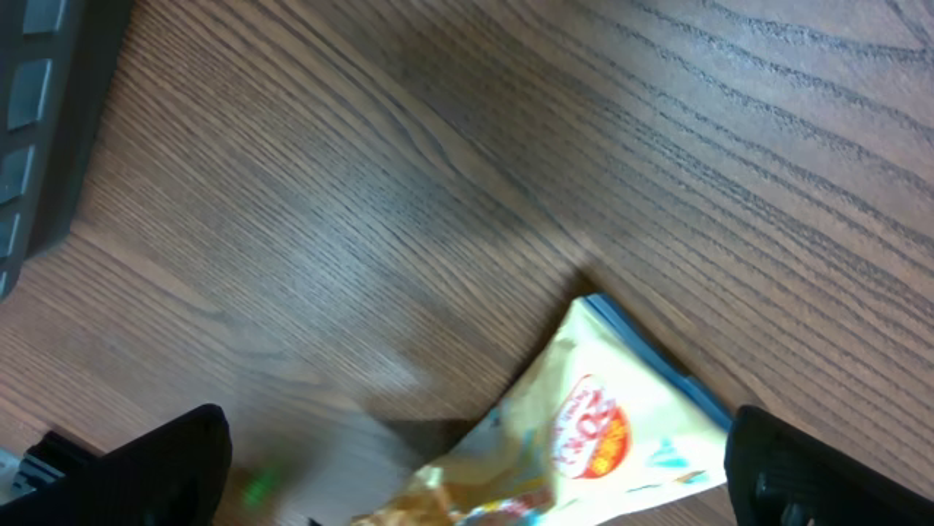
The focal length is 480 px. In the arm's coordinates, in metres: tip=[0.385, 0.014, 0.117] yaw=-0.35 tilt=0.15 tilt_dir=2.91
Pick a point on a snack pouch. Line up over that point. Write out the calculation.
Snack pouch: pixel (599, 444)
Going straight down, the gripper lands at: (510, 214)
Error right in the image ≈ 0.048 m
Error up in the image ≈ -0.099 m
Image right, in the arm's axes = (cos(yaw), sin(yaw)) = (cos(-0.35), sin(-0.35)) = (0.939, -0.343)
Image up, in the arm's axes = (-sin(yaw), cos(yaw)) = (0.343, 0.939)
Move = error right × image right + error up × image up = 0.048 × (0.939, -0.343) + (-0.099) × (0.343, 0.939) = (0.011, -0.109) m
Target = tip + move = (0.385, 0.014) + (0.011, -0.109) = (0.396, -0.095) m
Distance to move = √(0.011² + (-0.109)²) = 0.110 m
Already lined up (within 0.02 m)? 0.110 ≥ 0.02, so no
